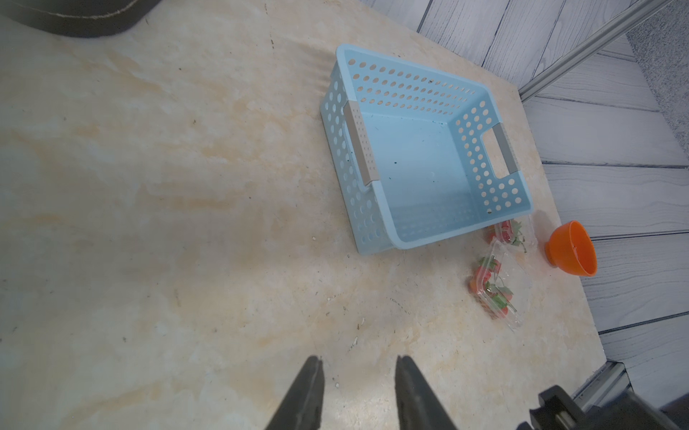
Side offset from my fingertips to the light blue perforated basket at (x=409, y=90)? I need it in cm. Reply in plain English.

Maybe 8.6 cm to the right.

How far forward is the light blue perforated basket, measured from the fingertips along where the gripper points? I need it in cm. Reply in plain English.

Roughly 32.1 cm.

wrist camera: gripper needs up or down to point at the light blue perforated basket? Reply in plain English.

Up, toward the light blue perforated basket.

